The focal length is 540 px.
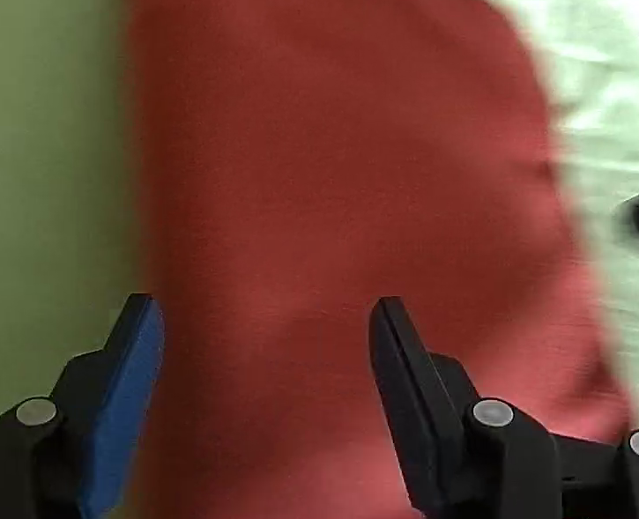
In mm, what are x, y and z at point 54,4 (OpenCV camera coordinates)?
(-100, -94, 170)

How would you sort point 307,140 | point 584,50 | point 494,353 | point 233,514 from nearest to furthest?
point 233,514, point 307,140, point 494,353, point 584,50

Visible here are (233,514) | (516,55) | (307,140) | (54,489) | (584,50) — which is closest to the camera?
(54,489)

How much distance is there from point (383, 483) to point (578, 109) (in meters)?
0.298

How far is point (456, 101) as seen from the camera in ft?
0.703

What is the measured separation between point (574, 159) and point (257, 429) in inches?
11.30

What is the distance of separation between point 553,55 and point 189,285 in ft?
1.027

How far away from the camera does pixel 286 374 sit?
14.9 cm

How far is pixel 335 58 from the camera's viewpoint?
184 millimetres

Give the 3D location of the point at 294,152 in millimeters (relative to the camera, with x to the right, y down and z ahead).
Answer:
(-7, -33, 164)

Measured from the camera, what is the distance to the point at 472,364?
0.187m

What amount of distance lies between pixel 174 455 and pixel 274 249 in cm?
6.5

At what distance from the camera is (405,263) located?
0.584ft

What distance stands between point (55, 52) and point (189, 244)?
3.77 inches

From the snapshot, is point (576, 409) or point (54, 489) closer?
point (54, 489)

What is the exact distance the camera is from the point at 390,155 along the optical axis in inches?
7.30

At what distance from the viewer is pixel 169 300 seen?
141 mm

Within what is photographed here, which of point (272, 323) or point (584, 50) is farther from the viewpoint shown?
point (584, 50)

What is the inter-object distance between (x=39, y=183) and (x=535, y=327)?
7.64 inches

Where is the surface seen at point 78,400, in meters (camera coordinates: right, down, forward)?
(-0.038, 0.024, 0.080)

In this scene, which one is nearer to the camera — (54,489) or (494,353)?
(54,489)

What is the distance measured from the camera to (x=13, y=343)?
0.471 ft

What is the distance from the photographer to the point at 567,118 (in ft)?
1.103
